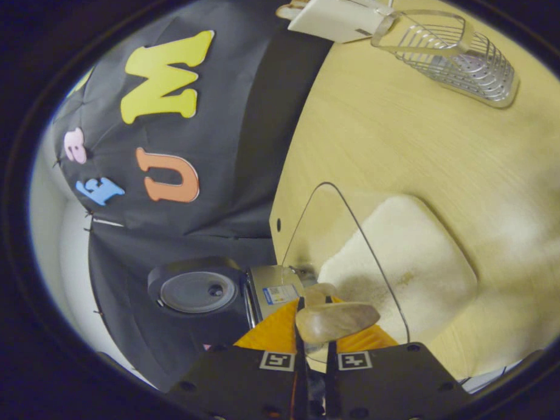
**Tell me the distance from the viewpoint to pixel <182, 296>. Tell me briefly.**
Estimated at 0.41 metres.

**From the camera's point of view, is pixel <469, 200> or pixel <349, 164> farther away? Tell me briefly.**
Looks like pixel <349, 164>.

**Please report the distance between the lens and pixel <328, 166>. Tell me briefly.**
Close to 0.43 metres.

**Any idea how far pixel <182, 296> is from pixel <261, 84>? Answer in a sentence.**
I get 0.68 metres.

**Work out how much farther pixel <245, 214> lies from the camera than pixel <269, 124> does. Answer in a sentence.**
It's 0.33 metres farther away.

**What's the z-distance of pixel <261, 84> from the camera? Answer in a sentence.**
I'd estimate 0.48 metres.

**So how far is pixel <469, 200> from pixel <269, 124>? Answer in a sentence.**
My estimate is 0.61 metres.

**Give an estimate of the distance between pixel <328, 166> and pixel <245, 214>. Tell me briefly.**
0.59 metres or so.

